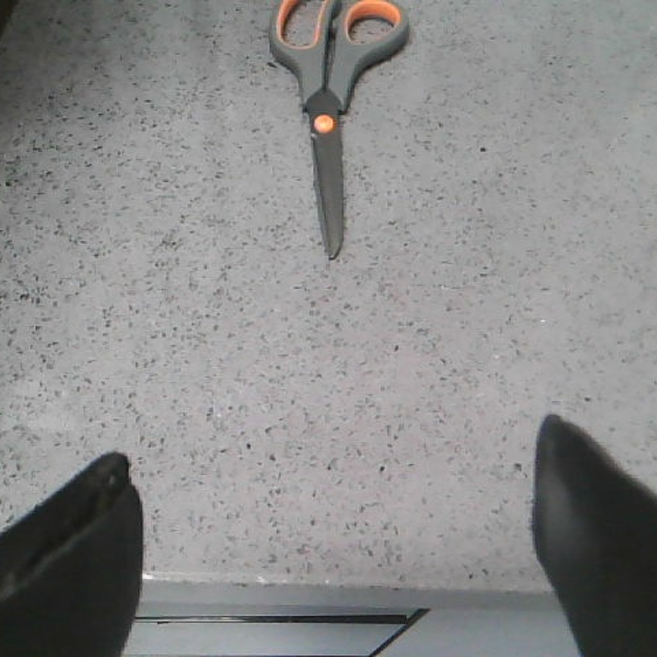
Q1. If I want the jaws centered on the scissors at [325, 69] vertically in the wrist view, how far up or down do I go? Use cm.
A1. up by 6.6

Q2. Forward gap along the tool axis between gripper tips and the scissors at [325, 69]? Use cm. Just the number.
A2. 29.1

